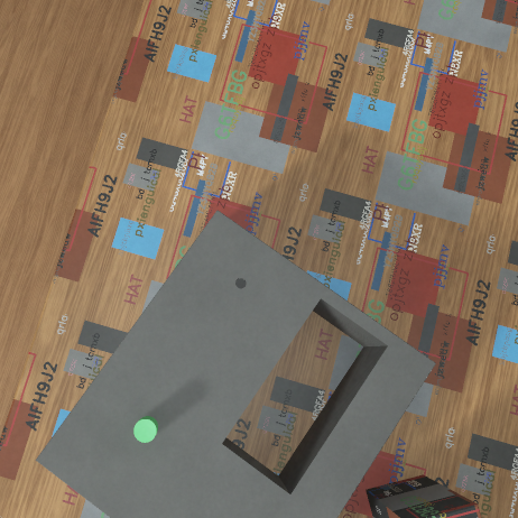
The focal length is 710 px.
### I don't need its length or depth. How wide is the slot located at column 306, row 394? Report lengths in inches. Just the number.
2

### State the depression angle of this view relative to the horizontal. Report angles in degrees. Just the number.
81

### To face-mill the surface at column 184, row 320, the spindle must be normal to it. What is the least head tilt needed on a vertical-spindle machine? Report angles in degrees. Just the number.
0

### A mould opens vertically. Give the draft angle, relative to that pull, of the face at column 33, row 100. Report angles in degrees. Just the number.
90

